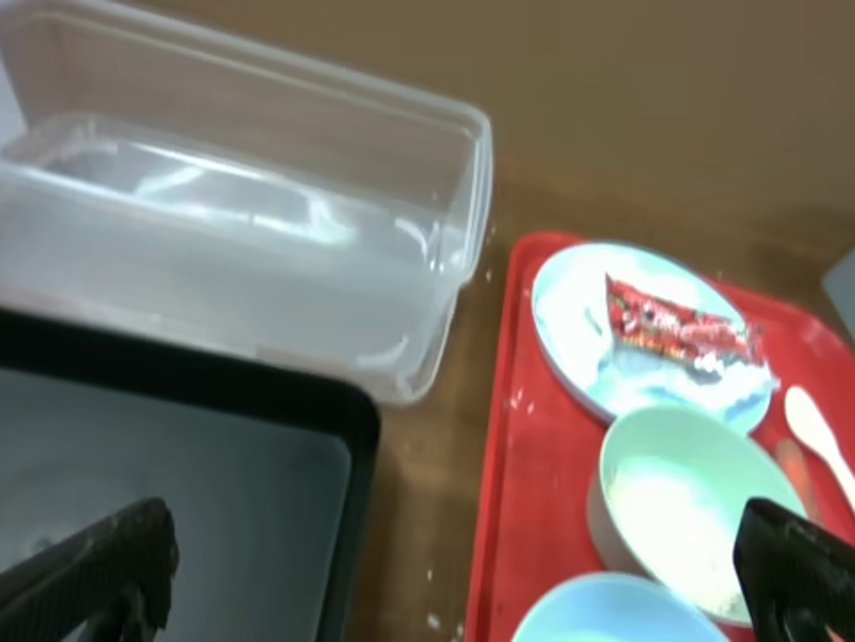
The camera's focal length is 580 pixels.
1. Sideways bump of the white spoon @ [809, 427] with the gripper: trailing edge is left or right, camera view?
left
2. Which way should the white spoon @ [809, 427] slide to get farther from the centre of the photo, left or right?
right
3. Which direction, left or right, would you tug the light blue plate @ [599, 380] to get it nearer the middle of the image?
left
